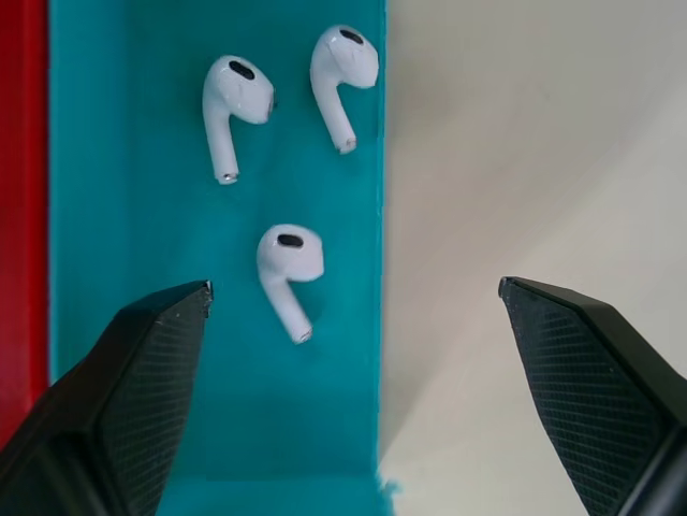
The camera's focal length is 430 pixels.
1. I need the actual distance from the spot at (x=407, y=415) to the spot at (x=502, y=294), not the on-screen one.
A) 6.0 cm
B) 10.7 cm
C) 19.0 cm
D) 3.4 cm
A)
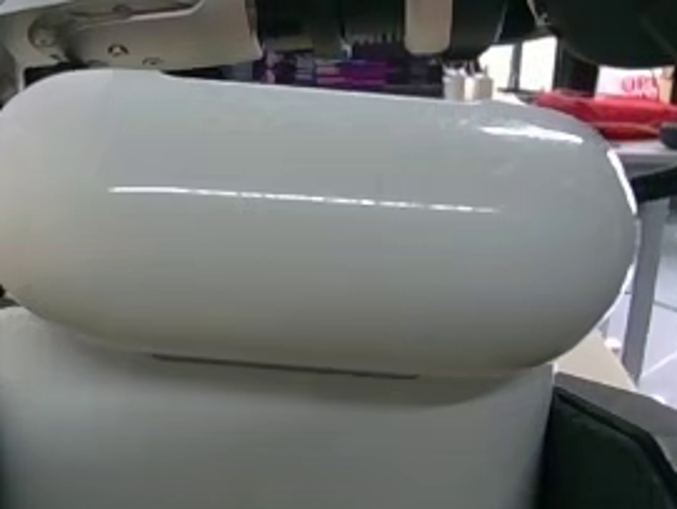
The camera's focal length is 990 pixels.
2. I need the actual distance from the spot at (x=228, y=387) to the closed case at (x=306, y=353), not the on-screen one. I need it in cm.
0.8 cm.
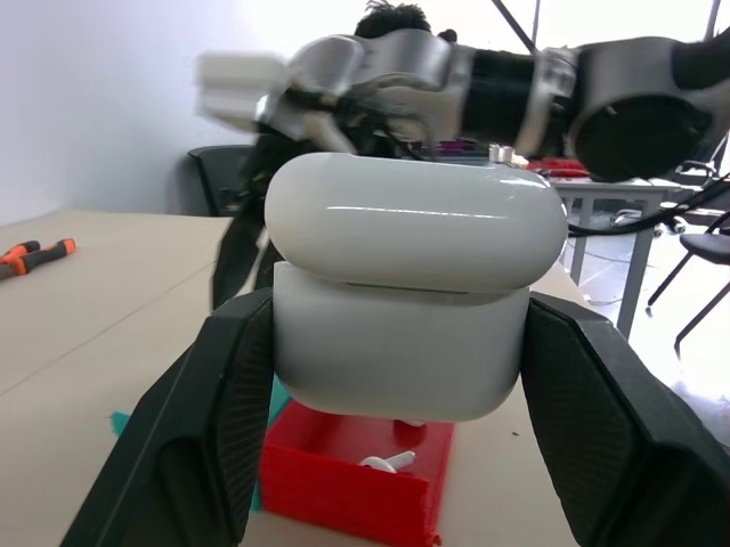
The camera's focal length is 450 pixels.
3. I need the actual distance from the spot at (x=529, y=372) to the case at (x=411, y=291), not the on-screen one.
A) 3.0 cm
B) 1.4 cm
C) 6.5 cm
A)
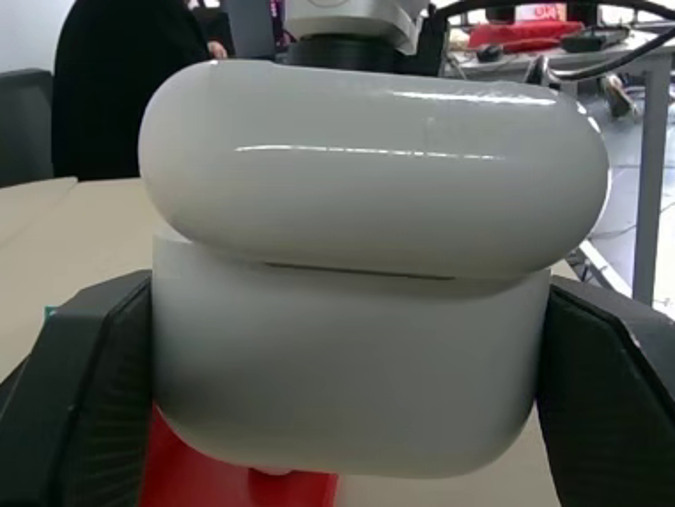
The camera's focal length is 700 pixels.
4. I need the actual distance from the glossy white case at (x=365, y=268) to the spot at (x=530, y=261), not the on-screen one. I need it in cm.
1.8 cm.
